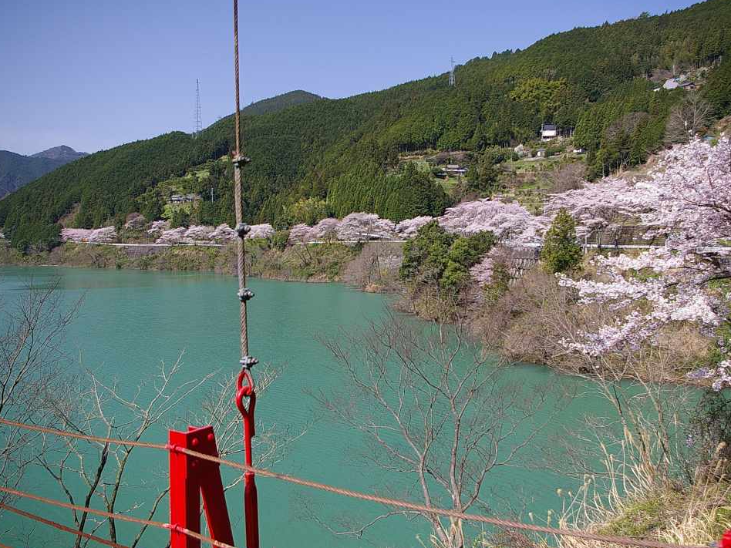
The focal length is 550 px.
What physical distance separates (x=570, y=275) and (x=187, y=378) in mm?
8630

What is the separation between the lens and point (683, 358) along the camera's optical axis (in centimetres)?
800

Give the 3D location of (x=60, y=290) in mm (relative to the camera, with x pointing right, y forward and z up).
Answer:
(-10981, 20079, -595)

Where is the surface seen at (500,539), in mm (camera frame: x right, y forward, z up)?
(1131, 4575, -2205)

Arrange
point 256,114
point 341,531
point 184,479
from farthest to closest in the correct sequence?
point 256,114
point 341,531
point 184,479

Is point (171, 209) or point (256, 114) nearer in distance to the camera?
point (171, 209)

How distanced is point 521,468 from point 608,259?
282 cm

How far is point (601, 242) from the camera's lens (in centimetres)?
1617

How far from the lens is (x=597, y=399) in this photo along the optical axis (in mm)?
8716

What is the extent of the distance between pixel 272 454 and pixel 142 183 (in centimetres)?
4392

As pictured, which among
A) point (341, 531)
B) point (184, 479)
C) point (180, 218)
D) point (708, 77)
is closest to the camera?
point (184, 479)

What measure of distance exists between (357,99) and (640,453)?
55763 mm

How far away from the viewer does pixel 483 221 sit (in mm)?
21085

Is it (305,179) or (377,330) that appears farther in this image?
(305,179)

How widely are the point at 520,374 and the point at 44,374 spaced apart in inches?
316

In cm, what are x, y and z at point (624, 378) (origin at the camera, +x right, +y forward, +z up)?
(452, 946, -181)

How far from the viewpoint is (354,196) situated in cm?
3100

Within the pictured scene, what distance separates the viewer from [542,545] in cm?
362

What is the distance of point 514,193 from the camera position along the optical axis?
85.7 ft

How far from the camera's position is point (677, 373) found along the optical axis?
8191 millimetres

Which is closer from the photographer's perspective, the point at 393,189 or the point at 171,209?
the point at 393,189

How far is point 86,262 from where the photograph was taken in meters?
37.6

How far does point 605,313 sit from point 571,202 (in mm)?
10780
